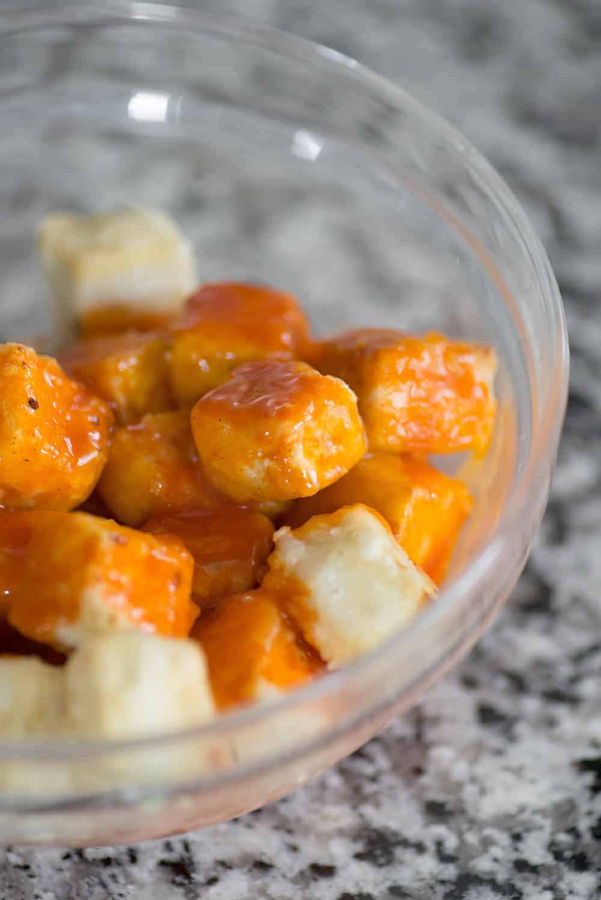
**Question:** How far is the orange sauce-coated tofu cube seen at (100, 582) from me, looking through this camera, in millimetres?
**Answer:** 227

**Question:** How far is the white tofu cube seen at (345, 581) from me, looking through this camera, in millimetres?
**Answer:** 240

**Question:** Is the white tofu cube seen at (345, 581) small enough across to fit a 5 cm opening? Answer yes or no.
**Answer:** yes

